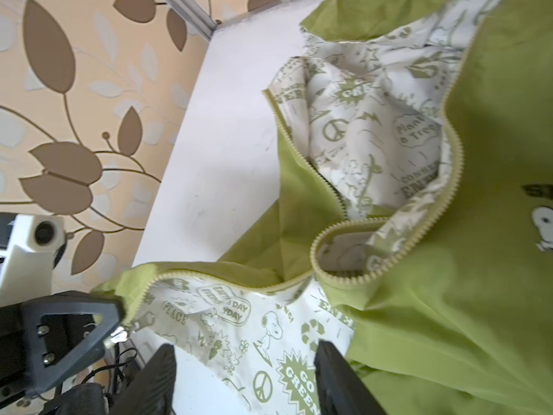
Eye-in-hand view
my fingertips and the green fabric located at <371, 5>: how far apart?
0.424 m
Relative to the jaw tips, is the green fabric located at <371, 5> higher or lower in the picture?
higher
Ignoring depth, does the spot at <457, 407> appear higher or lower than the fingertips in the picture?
lower
